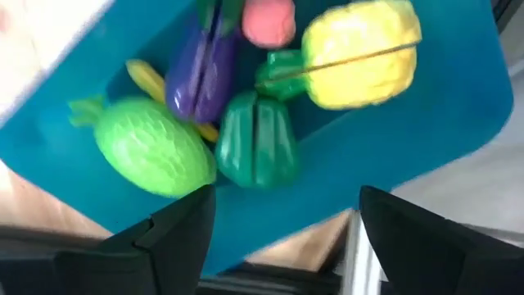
You're looking through the wrist camera. How would you move to aim straight at the dark green toy pepper at x=255, y=150 (inches)?
left by 0.6 inches, up by 0.2 inches
Please check if the fingers are aligned to the teal tupperware at x=348, y=138 within 0.8 inches.
no
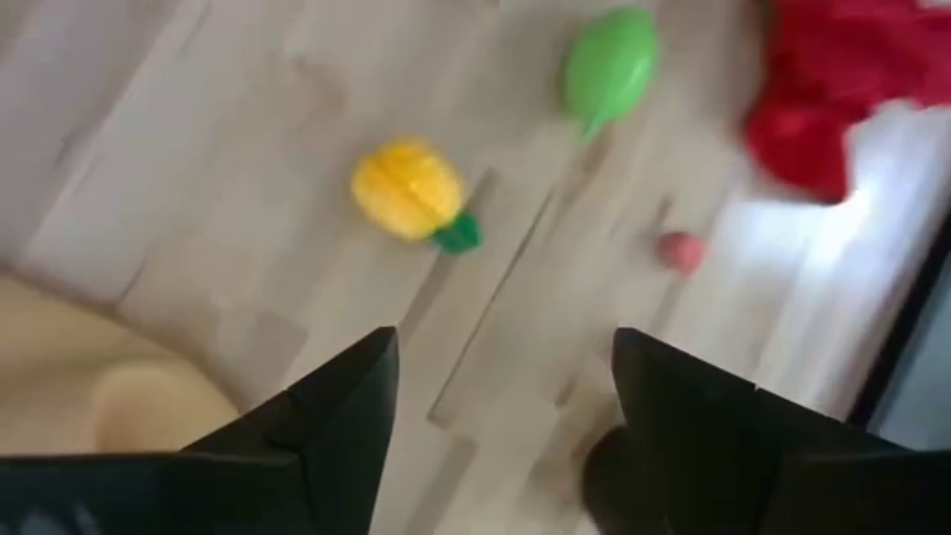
You're looking through the wrist camera. How would you move to aim straight at the red cloth at x=859, y=51 (inches)?
right by 9.3 inches, up by 3.0 inches
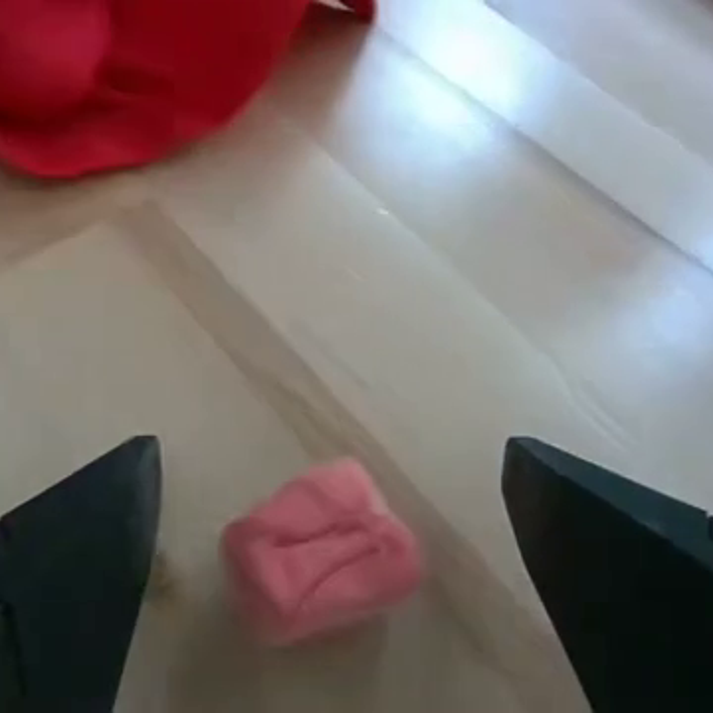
You're looking through the wrist camera. How would you move to aim straight at the red cloth at x=88, y=82 (inches)?
left by 2.2 inches, up by 2.4 inches
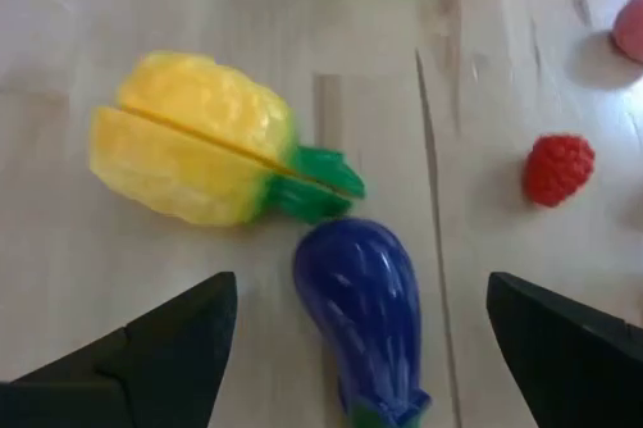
You're looking through the wrist camera. How would you move to aim straight at the small red raspberry at x=560, y=158 (inches)?
right by 2.8 inches, up by 0.9 inches
